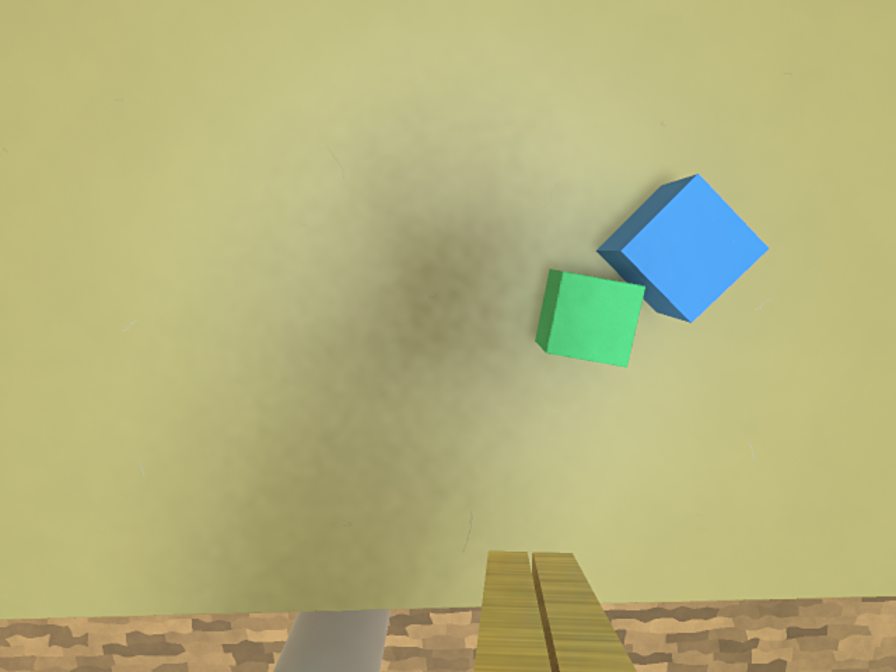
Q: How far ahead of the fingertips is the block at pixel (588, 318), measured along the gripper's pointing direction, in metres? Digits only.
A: 0.225
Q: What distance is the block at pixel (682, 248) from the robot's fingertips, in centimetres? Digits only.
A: 24.5
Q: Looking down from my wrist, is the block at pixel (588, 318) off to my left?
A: no
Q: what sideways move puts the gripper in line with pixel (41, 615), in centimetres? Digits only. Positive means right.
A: -30.2
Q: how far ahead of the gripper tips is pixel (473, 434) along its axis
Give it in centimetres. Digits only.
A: 26.9
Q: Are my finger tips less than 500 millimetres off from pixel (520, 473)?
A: yes
